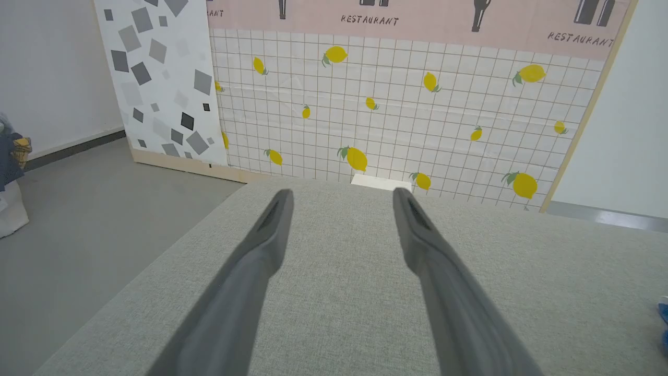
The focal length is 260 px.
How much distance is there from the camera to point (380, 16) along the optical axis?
30.20 inches

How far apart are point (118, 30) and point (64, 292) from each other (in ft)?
3.207

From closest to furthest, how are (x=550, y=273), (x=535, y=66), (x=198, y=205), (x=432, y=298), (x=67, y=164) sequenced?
(x=432, y=298)
(x=550, y=273)
(x=535, y=66)
(x=198, y=205)
(x=67, y=164)

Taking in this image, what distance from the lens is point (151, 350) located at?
0.695 feet

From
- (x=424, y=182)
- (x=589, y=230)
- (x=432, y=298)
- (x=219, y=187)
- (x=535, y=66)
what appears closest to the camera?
(x=432, y=298)

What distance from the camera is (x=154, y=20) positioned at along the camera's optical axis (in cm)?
94.4

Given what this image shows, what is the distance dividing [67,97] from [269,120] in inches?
46.70

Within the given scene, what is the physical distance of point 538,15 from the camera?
67.3 centimetres

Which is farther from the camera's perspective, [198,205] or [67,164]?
[67,164]

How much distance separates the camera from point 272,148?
1065 millimetres

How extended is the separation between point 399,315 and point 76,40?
1.894 metres

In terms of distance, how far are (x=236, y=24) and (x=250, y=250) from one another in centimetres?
102.1

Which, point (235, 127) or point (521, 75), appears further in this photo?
point (235, 127)

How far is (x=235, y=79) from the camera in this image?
0.971m

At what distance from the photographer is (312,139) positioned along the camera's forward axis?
100.1 centimetres

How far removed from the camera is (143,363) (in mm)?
202

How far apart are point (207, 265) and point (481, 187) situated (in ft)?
3.013

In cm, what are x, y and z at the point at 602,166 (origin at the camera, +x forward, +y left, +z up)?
(94.2, -104.5, 4.4)

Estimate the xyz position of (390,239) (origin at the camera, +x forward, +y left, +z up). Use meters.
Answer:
(0.335, -0.076, -0.079)

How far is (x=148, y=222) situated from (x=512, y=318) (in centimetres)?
111.8

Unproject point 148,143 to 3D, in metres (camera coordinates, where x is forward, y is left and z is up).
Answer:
(1.241, 0.888, 0.169)

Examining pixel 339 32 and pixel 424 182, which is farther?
pixel 424 182

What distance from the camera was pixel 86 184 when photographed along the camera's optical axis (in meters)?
1.160
